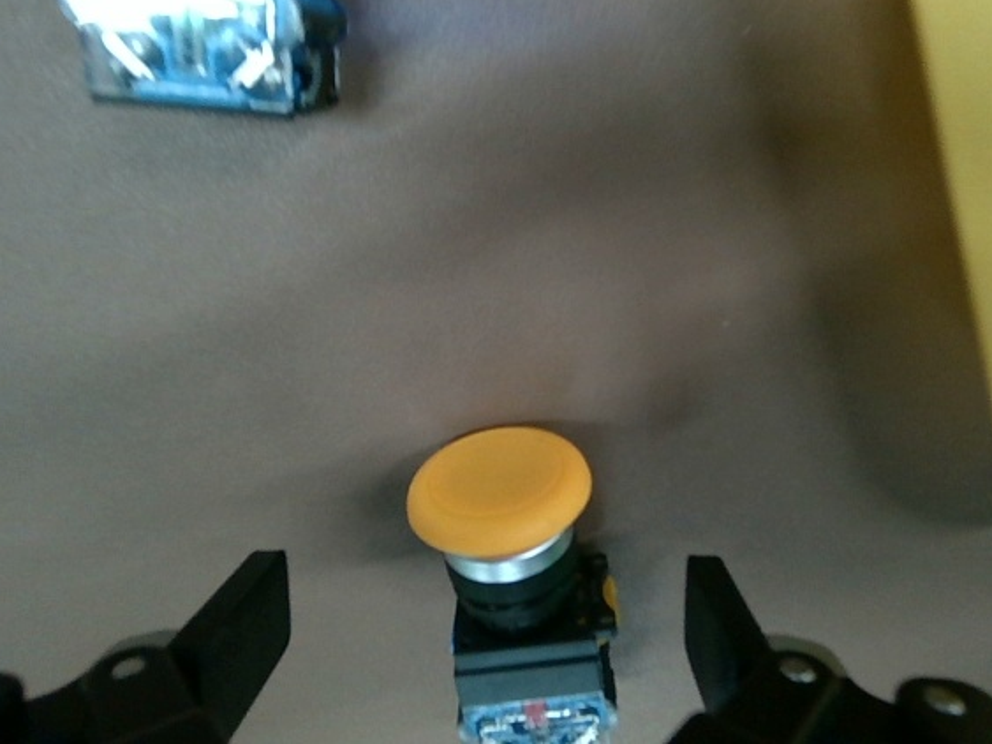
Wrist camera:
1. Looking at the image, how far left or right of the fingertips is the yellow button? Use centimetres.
0.3 right
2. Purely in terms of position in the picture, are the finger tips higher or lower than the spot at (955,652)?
higher
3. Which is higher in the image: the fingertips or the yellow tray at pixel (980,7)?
the yellow tray at pixel (980,7)
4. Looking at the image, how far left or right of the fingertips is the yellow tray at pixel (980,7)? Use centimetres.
7.7 right
